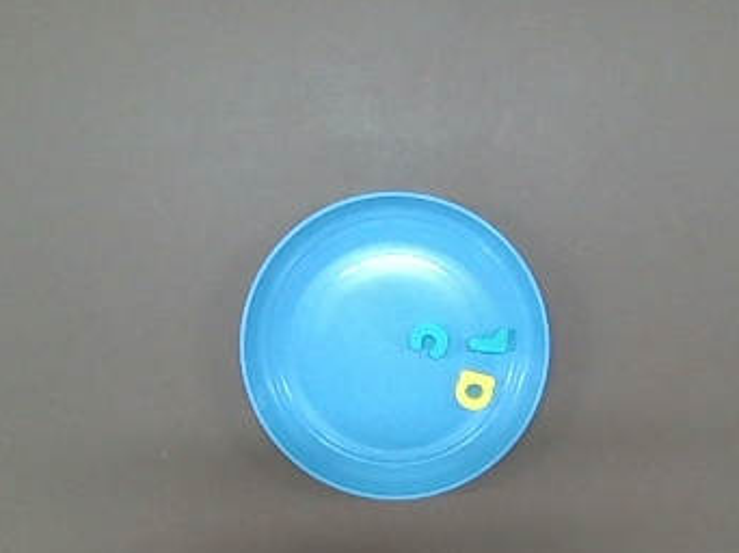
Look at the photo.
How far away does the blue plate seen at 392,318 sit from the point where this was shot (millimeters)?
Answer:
Approximately 552 mm.
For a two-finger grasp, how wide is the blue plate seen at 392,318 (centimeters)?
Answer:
roughly 19.9 cm
